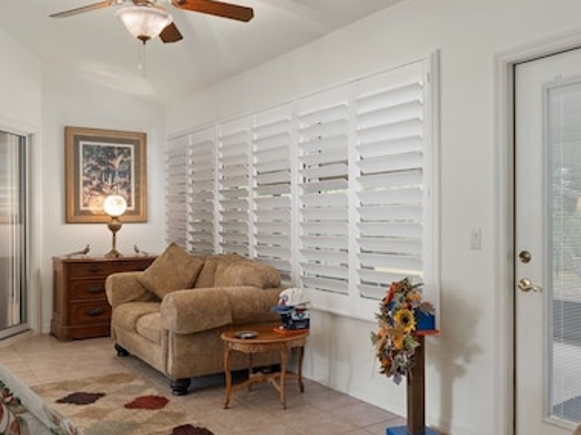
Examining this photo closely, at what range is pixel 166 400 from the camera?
149 inches

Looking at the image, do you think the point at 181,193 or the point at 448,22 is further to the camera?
the point at 181,193

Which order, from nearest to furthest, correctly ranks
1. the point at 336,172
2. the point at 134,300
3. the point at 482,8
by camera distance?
the point at 482,8 → the point at 336,172 → the point at 134,300

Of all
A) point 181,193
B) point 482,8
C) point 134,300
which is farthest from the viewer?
point 181,193

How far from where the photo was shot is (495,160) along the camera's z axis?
9.49 ft

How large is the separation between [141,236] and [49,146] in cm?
140

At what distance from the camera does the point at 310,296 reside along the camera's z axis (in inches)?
165

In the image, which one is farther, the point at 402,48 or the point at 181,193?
the point at 181,193

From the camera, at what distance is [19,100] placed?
17.9 ft

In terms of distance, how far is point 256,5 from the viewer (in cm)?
373

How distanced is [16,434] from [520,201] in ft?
8.35

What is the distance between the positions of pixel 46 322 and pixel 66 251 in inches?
30.8

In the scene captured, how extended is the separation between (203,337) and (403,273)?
1492 mm

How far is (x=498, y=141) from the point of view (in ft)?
9.44

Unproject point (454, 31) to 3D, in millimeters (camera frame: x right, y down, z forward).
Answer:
(923, -1041, 3170)

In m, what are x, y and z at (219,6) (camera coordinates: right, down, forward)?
(-0.37, -1.11, 3.04)

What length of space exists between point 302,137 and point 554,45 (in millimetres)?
2040

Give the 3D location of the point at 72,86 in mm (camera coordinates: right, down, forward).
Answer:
(-2354, -1410, 6226)

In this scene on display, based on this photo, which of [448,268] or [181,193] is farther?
[181,193]

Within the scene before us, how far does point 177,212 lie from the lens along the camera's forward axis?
6452mm

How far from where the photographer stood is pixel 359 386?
3.80 metres

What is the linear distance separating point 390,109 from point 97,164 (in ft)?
13.1

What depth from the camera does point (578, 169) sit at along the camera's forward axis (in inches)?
102
